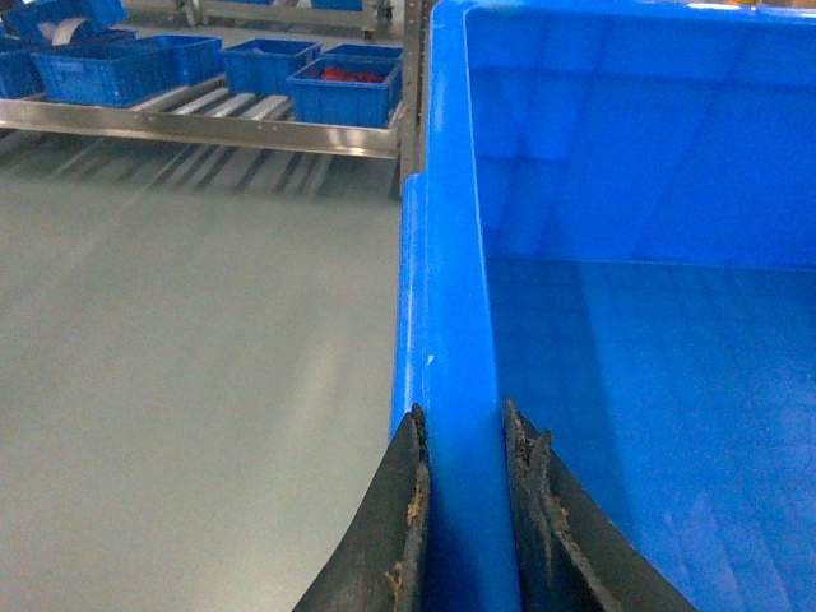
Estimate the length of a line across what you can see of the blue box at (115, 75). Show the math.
True size ≈ 49.1 cm
Edges: (41, 75), (174, 75)
Size in the image = 174 − 41 = 133 px
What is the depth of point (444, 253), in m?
0.13
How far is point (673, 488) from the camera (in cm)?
25.1
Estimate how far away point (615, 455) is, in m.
0.26
